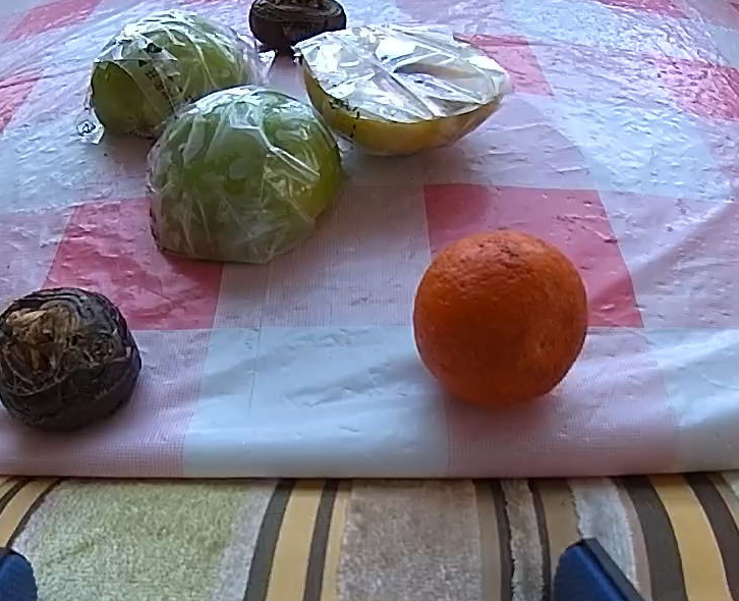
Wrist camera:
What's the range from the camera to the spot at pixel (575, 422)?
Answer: Roughly 13.7 cm from the viewpoint.
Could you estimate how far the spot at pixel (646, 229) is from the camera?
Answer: Estimated at 18.3 cm.
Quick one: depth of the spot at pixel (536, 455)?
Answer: 13.3 cm from the camera.
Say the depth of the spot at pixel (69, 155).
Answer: 21.6 cm.
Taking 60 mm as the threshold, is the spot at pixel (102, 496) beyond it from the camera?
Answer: yep
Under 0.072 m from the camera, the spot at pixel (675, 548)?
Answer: nope
